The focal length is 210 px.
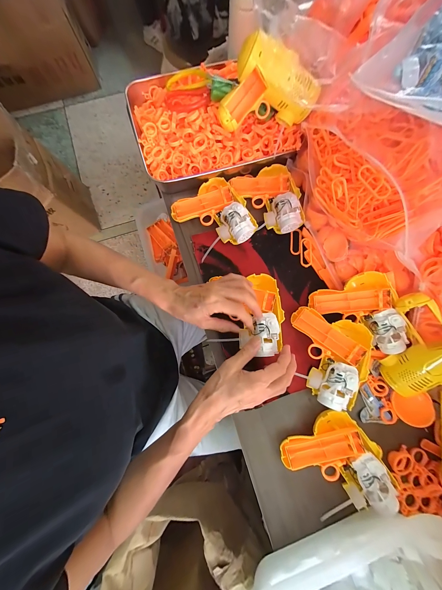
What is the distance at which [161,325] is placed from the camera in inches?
18.43

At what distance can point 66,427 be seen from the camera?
0.601 ft

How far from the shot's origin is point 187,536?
22.30 inches

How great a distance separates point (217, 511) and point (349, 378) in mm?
384

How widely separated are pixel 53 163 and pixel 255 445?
4.182 ft

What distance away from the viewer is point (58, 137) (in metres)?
1.295

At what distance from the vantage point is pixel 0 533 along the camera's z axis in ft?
0.437

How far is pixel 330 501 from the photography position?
1.025ft

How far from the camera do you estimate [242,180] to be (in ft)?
1.360

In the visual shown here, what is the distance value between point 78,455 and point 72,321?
0.119 metres

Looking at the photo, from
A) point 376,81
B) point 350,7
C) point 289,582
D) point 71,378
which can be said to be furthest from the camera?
point 350,7

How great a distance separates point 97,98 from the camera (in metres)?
1.332

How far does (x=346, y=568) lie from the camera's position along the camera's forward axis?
237mm

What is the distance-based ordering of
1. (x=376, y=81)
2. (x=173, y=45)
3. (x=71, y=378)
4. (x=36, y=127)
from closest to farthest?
1. (x=71, y=378)
2. (x=376, y=81)
3. (x=173, y=45)
4. (x=36, y=127)

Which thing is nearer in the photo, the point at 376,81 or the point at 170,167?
the point at 376,81

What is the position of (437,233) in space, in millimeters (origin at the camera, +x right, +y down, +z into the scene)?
(331, -94, 323)

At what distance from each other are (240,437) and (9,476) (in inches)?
11.32

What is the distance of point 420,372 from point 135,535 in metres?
0.564

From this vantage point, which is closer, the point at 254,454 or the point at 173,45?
the point at 254,454

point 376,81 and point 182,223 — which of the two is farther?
point 182,223

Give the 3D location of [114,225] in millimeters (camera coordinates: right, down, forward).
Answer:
(-599, -391, 1185)

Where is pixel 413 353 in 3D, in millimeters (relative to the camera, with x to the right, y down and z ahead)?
(295, 89, 324)

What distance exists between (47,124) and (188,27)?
110.0cm
